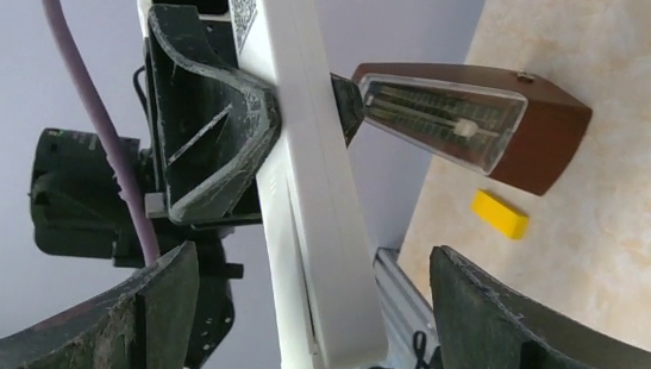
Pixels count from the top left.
* **3D dist point (235,269) to point (596,24) (cm):** 38
* **distance from camera to point (602,47) (cm):** 45
* **larger camera distance point (596,24) or point (446,261):** point (596,24)
* **camera-to-point (546,212) distance (cm):** 48
* **point (235,269) depth from viewpoint (cm):** 32
